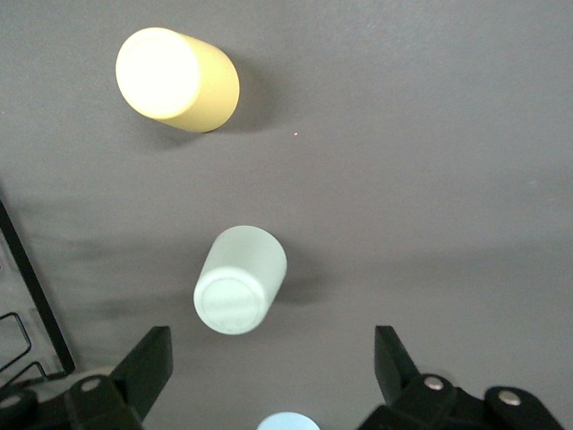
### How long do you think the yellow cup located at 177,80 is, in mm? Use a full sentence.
Along its longest axis, the yellow cup located at 177,80 measures 100 millimetres.

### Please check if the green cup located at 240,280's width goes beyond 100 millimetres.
no

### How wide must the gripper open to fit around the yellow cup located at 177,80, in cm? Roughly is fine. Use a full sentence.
The estimated width of the yellow cup located at 177,80 is 6 centimetres.

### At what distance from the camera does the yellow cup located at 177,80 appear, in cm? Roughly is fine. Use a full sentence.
From the viewpoint of this photo, the yellow cup located at 177,80 is 22 centimetres away.

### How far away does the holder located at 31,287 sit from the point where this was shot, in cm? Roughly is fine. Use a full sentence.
Measured from the camera, the holder located at 31,287 is 35 centimetres away.

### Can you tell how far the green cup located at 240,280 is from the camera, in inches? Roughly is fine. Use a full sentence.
The z-distance from the camera to the green cup located at 240,280 is 10 inches.

